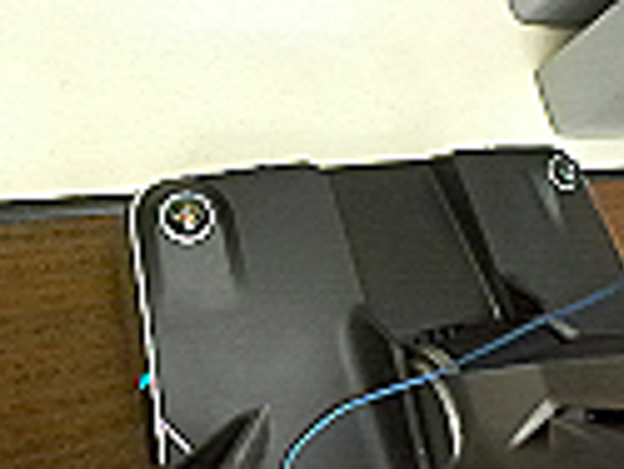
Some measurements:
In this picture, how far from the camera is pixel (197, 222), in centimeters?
about 46.8 cm
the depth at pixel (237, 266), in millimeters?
about 474 mm
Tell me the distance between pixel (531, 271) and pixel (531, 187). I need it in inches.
about 5.2 in
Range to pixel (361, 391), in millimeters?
about 448 mm
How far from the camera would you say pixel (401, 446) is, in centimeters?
about 42.3 cm
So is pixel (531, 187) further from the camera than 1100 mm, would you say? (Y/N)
N
